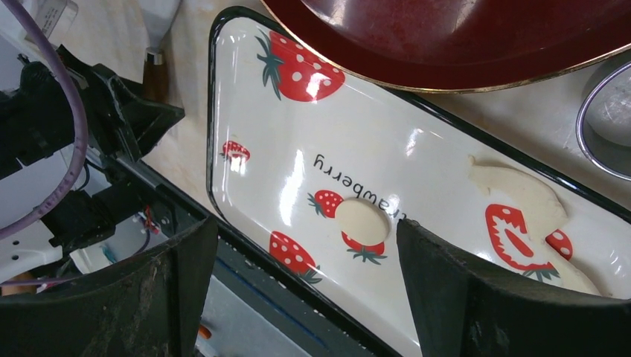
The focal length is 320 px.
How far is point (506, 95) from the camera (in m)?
0.19
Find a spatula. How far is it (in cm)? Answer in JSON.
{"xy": [156, 89], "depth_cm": 38.9}
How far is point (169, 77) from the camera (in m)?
0.37
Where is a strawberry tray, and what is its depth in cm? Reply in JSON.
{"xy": [323, 139], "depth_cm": 27.9}
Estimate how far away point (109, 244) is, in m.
0.87
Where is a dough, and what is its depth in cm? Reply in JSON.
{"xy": [362, 219], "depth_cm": 29.4}
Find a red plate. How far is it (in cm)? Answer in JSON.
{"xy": [456, 46], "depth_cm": 18.8}
